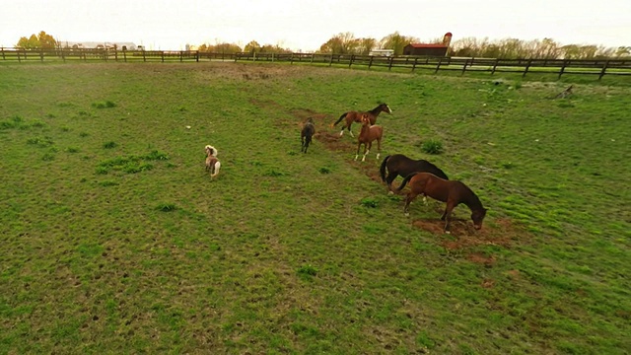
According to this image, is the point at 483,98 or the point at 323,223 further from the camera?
the point at 483,98

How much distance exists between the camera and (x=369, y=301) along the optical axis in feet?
19.2

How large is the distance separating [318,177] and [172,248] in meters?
5.89

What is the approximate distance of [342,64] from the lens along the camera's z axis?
36.8 meters

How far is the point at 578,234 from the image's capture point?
834 centimetres

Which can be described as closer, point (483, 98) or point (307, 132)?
point (307, 132)

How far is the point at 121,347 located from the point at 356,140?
13.0 meters

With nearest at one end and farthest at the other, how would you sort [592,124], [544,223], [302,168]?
[544,223] < [302,168] < [592,124]

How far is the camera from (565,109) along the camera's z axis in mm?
17516

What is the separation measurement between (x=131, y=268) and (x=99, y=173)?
230 inches

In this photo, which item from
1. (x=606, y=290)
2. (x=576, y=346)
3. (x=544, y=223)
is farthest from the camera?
(x=544, y=223)

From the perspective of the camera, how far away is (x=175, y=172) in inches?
427

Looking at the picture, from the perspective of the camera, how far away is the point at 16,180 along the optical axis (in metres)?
9.34

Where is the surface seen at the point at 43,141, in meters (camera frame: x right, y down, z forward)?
(-11.29, -1.50, 12.28)

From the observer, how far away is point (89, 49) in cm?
3641

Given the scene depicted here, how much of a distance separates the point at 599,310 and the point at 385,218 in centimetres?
482

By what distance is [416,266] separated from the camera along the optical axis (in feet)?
22.6

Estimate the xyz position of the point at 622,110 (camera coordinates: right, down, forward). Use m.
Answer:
(16.83, -3.65, 16.19)

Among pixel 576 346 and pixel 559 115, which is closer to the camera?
pixel 576 346

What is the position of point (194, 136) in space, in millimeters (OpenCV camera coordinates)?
(-5935, -2011, 14516)

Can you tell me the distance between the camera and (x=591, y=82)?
21.1 meters

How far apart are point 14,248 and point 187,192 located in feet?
13.3

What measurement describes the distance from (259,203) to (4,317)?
5.72 metres
